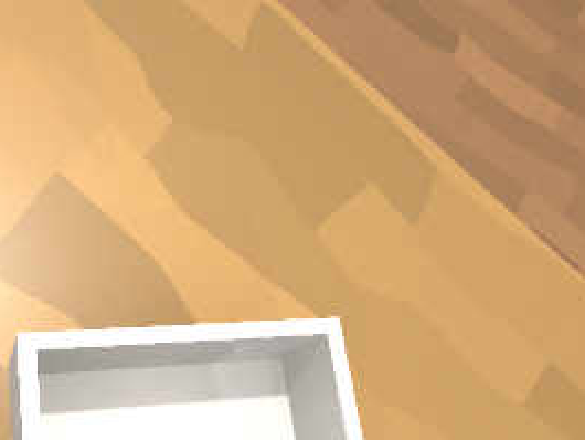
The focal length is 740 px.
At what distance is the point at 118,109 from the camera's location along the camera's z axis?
0.283 m

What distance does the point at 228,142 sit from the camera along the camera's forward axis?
0.298 meters

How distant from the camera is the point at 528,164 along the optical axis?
1.174ft

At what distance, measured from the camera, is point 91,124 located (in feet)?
0.906

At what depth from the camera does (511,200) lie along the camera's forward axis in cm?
34.5
